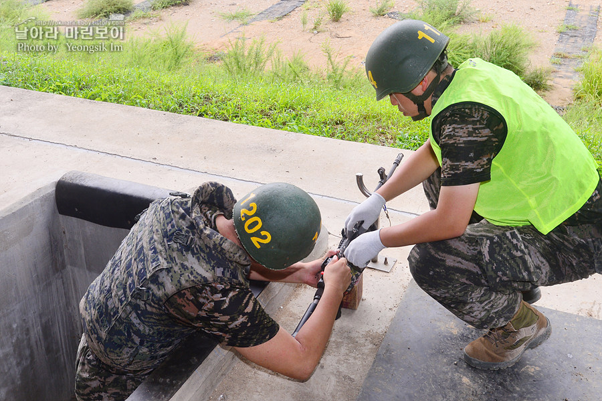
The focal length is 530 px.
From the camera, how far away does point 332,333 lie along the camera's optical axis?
2473 mm

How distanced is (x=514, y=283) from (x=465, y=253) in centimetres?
23

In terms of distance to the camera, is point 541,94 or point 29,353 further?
point 541,94

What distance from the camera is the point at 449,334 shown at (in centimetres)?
242

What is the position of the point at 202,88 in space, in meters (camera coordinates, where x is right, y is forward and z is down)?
(-1.11, 6.04, -1.26)

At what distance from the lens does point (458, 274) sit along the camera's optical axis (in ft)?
6.89

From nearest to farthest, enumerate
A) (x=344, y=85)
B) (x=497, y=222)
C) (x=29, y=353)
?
(x=497, y=222) → (x=29, y=353) → (x=344, y=85)

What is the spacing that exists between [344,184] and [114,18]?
11518 mm

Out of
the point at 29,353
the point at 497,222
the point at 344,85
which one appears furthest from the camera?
the point at 344,85

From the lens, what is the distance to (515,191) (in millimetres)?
2002

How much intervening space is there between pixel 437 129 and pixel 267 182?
82.2 inches

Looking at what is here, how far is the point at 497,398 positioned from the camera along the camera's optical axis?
6.92 feet

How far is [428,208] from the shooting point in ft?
11.6

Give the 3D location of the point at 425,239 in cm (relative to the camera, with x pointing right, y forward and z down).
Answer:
(47, 203, 15)

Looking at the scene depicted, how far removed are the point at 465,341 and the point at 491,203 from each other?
2.25 feet

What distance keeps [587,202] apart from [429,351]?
894 millimetres

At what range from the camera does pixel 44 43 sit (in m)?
9.27

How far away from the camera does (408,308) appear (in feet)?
8.43

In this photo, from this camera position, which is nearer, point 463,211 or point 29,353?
point 463,211

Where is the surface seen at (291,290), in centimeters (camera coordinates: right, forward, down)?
(-5, 272, 46)

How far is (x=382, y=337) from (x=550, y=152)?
1.09m

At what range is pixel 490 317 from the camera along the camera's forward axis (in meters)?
2.13
